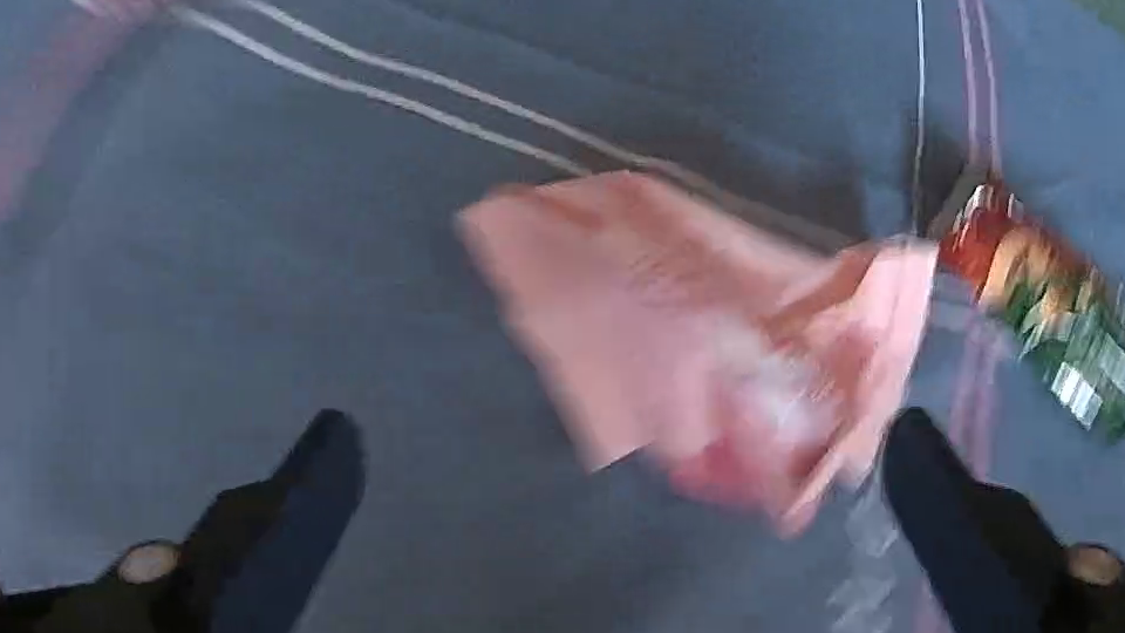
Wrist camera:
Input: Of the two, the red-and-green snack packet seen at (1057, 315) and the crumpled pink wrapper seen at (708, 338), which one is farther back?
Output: The more distant is the red-and-green snack packet.
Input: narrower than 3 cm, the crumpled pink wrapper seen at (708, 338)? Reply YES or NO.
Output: NO
